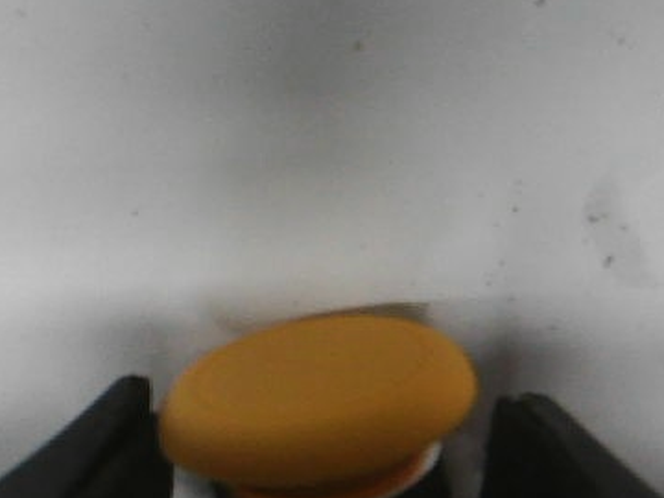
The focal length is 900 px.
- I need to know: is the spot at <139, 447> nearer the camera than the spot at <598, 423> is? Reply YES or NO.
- YES
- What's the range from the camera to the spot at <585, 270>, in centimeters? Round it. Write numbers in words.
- thirteen centimetres
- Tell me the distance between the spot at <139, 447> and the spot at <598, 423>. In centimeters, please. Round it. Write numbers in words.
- seven centimetres
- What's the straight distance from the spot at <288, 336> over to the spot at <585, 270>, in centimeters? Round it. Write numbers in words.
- four centimetres
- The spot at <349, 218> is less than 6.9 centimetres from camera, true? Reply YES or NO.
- NO
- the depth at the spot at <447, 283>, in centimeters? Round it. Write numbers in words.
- thirteen centimetres
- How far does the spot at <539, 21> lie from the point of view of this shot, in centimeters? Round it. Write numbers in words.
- twelve centimetres
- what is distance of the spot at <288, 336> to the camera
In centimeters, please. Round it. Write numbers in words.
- twelve centimetres
